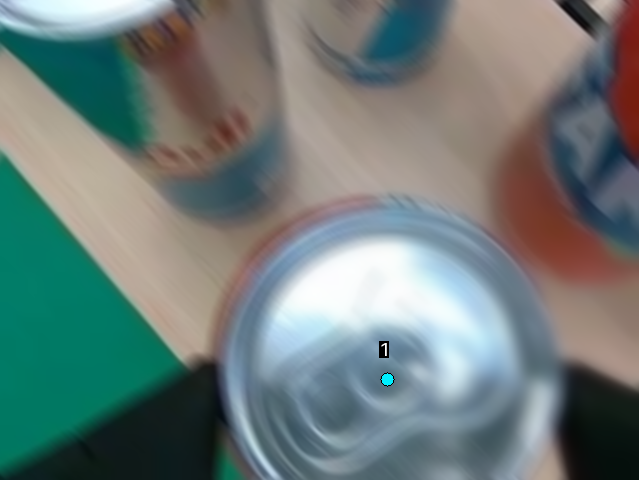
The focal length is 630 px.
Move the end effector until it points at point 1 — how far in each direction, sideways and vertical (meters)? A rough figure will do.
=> 0.00 m left and 0.01 m up.
